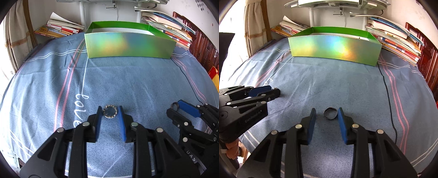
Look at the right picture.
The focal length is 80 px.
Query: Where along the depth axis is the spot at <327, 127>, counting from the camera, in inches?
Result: About 4.5 in from the camera.
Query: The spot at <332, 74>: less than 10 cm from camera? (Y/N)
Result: N.
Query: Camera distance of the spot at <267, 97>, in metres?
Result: It's 0.101 m away.
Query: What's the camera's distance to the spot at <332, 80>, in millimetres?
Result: The spot at <332, 80> sits about 179 mm away.
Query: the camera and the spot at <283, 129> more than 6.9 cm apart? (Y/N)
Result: Y.
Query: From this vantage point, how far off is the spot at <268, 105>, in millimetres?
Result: Roughly 137 mm from the viewpoint.
